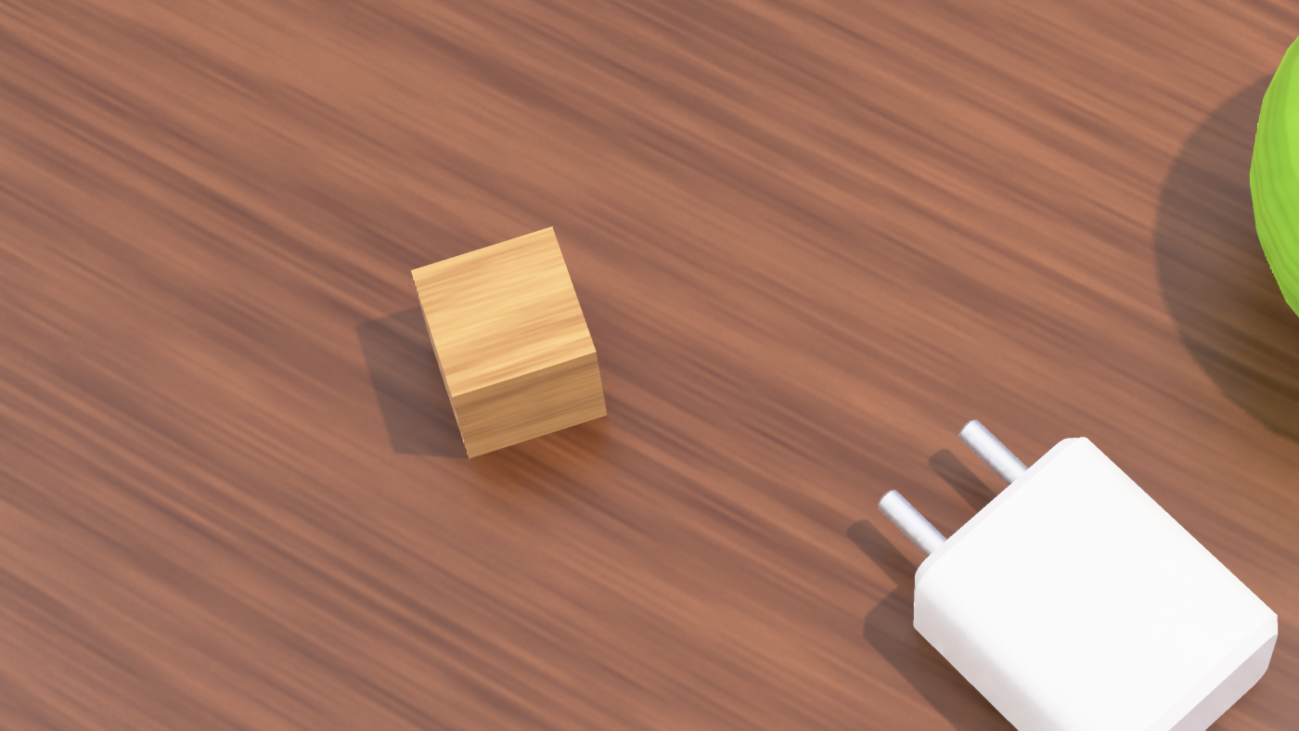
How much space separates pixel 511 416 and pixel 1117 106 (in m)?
0.127

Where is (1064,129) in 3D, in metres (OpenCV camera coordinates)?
(0.076, -0.043, 0.592)

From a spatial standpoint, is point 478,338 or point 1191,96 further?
point 1191,96

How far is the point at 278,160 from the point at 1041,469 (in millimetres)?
157

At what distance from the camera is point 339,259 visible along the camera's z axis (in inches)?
23.21

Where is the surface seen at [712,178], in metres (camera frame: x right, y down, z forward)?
(0.011, -0.034, 0.592)

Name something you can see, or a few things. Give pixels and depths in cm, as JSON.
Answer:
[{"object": "cube", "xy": [510, 341], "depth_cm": 55.2}]

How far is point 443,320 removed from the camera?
554 mm

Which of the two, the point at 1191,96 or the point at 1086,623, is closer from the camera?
the point at 1086,623

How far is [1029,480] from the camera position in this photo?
53.4 cm

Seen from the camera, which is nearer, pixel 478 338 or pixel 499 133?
pixel 478 338

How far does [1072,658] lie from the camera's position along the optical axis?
0.521 metres

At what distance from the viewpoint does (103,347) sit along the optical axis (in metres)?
0.585

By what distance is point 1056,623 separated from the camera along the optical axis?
523mm

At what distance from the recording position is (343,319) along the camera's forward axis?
584 millimetres

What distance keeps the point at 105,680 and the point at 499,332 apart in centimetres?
9.0

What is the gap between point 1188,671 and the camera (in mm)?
518

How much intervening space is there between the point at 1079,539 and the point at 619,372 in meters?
0.093
